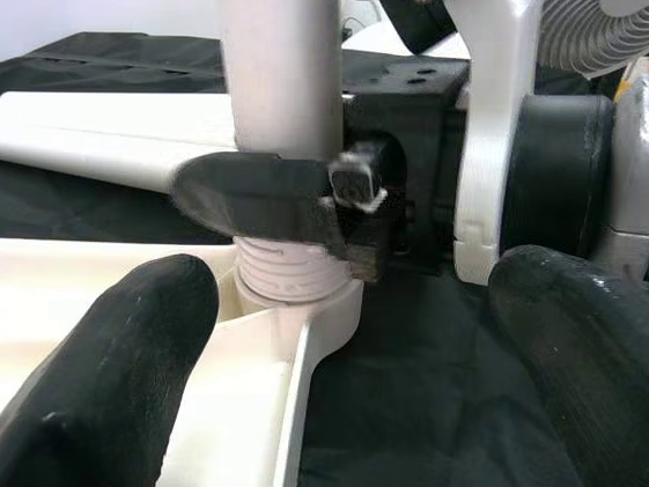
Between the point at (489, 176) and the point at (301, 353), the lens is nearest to the point at (489, 176).
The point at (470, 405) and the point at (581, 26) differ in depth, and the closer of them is the point at (470, 405).
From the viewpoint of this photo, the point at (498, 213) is 4.3 inches away.
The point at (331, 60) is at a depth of 5.0 inches.
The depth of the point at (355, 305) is 6.9 inches.
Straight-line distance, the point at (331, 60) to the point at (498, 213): 2.4 inches.
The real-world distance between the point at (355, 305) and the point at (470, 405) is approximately 2.1 inches.
